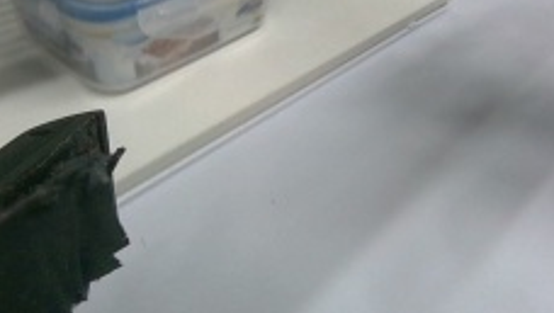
What's the depth to the spot at (54, 195)? In mm, please. Just the number.
Answer: 73
Looking at this photo, what's the depth of the spot at (166, 90)? In mm, please. Just the number.
Answer: 262
How far is the spot at (166, 90) located from the spot at (139, 217)? In mm, please. Just the number.
Answer: 68
Compute the depth of the spot at (171, 124) in camera coordinates. In mm, please. Just the number.
Answer: 245
What's the z-distance of the spot at (368, 183) from the camera? In mm, please. Just the number.
Answer: 249
Is the camera more than 100 millimetres away from the spot at (139, 217)?
Answer: yes
Depth of the spot at (545, 154) from the viewer? In mm, please. Just the number.
Answer: 275
